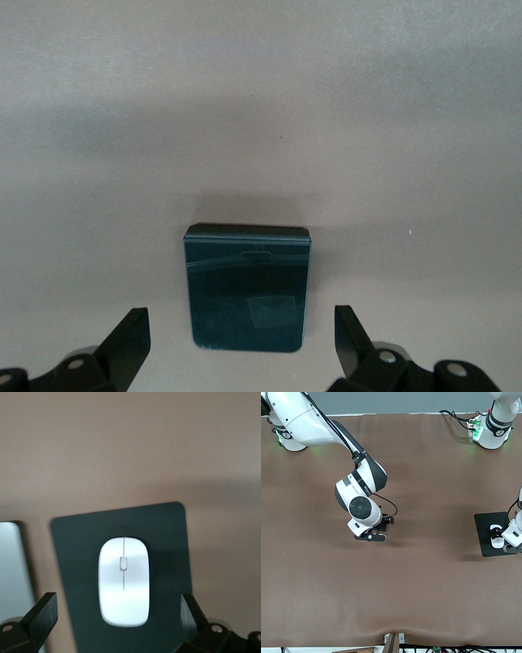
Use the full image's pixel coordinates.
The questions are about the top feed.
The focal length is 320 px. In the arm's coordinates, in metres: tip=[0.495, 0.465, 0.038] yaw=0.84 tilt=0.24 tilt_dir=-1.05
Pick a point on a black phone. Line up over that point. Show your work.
Black phone: at (247, 288)
Going straight down, the gripper lands at: (245, 291)
Gap right in the image ≈ 0.001 m
Gap up in the image ≈ 0.001 m
Image right, in the arm's axes = (cos(yaw), sin(yaw)) = (cos(0.84), sin(0.84)) = (0.667, 0.745)
Image up, in the arm's axes = (-sin(yaw), cos(yaw)) = (-0.745, 0.667)
Move = gap right · image right + gap up · image up = 0.001 · (0.667, 0.745) + 0.001 · (-0.745, 0.667) = (0.000, 0.001) m
Goal = tip + move = (0.495, 0.465) + (0.000, 0.001) = (0.495, 0.466) m
Length of the move = √(0.000² + 0.001²) = 0.001 m
Lined up to begin with (within 0.02 m)? 0.001 < 0.02, so yes
